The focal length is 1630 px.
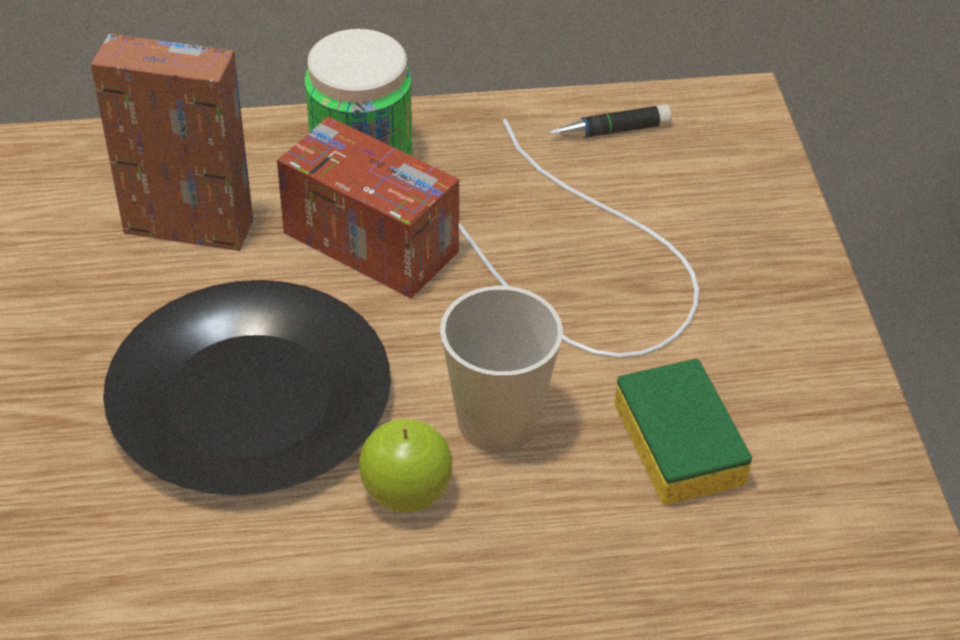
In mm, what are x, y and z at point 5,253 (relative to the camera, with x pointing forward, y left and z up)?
(1229, 358, 50)

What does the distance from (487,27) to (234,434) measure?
187.4 cm

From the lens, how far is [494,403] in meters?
1.057

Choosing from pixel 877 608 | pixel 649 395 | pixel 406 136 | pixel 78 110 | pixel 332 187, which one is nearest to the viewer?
pixel 877 608

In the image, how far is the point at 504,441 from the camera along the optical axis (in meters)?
1.095

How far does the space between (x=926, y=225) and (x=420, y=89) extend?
0.860 m

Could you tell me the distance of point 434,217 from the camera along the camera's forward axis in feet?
3.860

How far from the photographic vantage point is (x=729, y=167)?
131.1 centimetres

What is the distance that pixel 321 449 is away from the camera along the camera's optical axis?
42.89 inches

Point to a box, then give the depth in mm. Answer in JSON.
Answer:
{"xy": [175, 140], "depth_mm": 1164}

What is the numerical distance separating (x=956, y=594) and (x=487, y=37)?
1.963 metres

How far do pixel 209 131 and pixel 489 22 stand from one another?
5.875ft

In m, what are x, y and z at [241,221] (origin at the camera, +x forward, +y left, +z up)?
(1.226, 0.179, 0.074)

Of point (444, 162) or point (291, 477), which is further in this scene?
point (444, 162)

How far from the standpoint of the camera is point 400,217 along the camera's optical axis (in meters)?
1.154

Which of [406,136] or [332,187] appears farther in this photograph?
[406,136]

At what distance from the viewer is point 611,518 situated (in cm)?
106.9

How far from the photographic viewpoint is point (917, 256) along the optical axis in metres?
2.495
